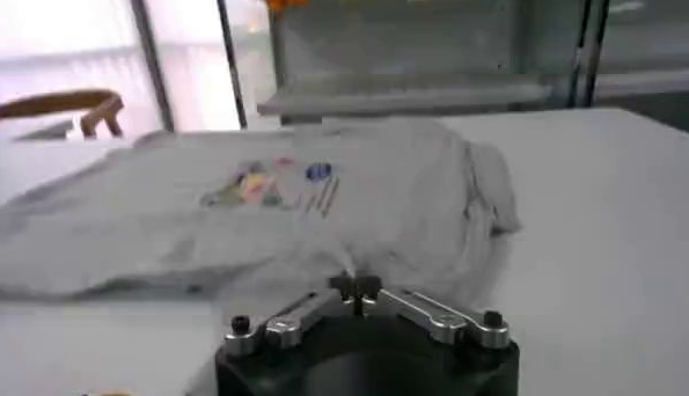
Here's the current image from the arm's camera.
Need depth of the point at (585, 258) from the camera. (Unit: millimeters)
279 mm.
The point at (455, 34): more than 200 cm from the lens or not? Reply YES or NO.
NO.
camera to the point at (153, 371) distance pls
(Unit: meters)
0.220 m.
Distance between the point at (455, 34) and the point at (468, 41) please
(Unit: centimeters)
5.5 cm.
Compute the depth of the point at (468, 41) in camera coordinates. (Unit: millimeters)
1421 mm.
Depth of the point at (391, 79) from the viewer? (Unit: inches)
54.9 in.
